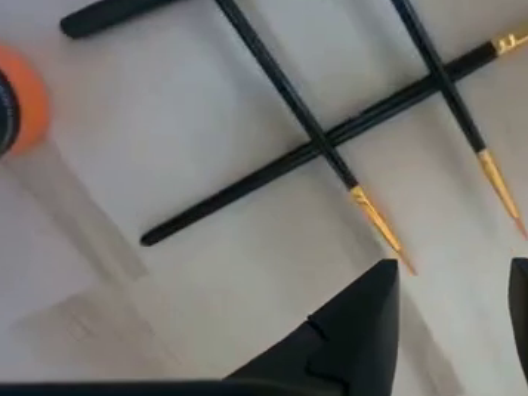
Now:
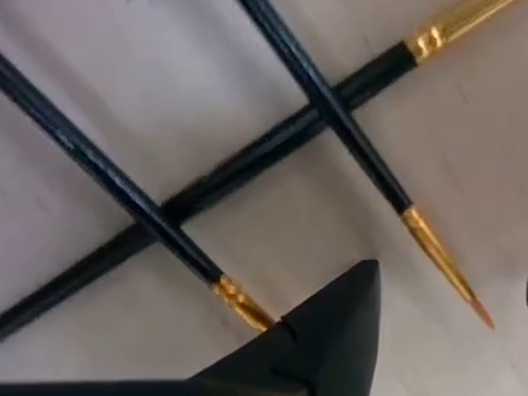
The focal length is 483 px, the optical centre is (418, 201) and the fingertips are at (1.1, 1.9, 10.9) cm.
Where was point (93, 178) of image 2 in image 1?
[288, 107]
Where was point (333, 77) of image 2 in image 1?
[445, 59]
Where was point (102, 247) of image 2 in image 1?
[284, 156]
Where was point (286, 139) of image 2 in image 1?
[409, 97]
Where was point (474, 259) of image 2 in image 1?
[520, 189]
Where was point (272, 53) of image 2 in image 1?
[407, 41]
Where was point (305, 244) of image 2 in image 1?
[412, 169]
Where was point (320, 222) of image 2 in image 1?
[424, 154]
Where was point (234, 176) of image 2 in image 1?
[373, 118]
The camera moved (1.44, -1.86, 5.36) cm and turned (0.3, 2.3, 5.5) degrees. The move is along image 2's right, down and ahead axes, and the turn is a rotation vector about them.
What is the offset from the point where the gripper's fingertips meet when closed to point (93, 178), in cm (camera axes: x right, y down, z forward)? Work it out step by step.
Same point in image 1: (288, 107)
Lens distortion: small
With the camera's turn undone = (288, 107) rotated by (-0.3, -2.3, -5.5) degrees = (259, 122)
Parallax in x = 259 - 93 = 166 px
Pixels from centre = 259 - 418 = -159 px
Depth = (focal length * move right - pixels from centre * move ahead) / parallax = (483 * 1.44 - (-159) * 5.36) / 166 = (695.52 - (-852.24)) / 166 = 1547.76 / 166 = 9.3 cm
Right of the camera = (x - centre x) * depth / focal length = (93 - 418) * 9.3 / 483 = -6.3 cm
Down from the camera = (y - centre y) * depth / focal length = (178 - 201) * 9.3 / 483 = -0.4 cm
From the fingertips = (right, down, depth) - fingertips = (-6.3, -0.4, 9.3) - (1.1, 1.9, 10.9) = (-7.4, -2.3, -1.6) cm
If I closed now, would that point be between the fingertips? no
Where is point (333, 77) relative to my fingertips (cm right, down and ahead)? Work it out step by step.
Same point in image 1: (445, 59)
Lens distortion: small
With the camera's turn undone = (445, 59) rotated by (-0.3, -2.3, -5.5) degrees = (412, 61)
Parallax in x = 412 - 333 = 79 px
Pixels from centre = 412 - 418 = -6 px
Depth = (focal length * move right - pixels from centre * move ahead) / parallax = (483 * 1.44 - (-6) * 5.36) / 79 = (695.52 - (-32.16)) / 79 = 727.68 / 79 = 9.2 cm
Right of the camera = (x - centre x) * depth / focal length = (333 - 418) * 9.2 / 483 = -1.6 cm
Down from the camera = (y - centre y) * depth / focal length = (77 - 201) * 9.2 / 483 = -2.4 cm
From the fingertips = (right, down, depth) - fingertips = (-1.6, -2.4, 9.2) - (1.1, 1.9, 10.9) = (-2.7, -4.3, -1.7) cm
If I closed now, would that point be between the fingertips? no
